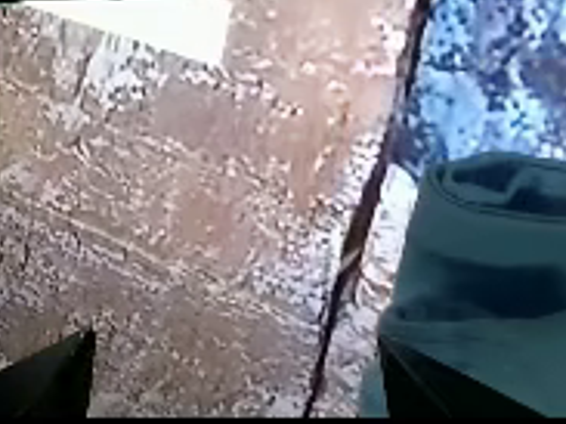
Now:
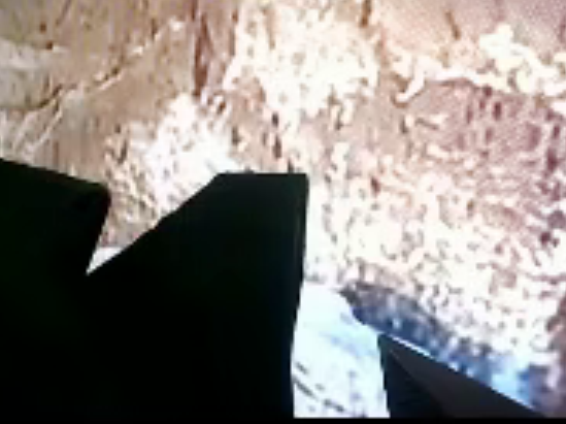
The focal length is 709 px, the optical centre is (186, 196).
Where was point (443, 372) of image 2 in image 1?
on the gripper
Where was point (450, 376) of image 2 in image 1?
on the gripper
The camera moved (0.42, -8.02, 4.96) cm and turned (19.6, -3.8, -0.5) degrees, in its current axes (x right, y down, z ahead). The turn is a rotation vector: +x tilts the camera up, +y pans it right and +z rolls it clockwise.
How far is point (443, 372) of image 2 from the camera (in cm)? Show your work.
Same point in image 1: it moves with the camera, so can't triangulate
Estimated depth ~ 16.0 cm
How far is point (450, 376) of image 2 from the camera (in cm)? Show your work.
Same point in image 1: it moves with the camera, so can't triangulate
Estimated depth ~ 15.8 cm
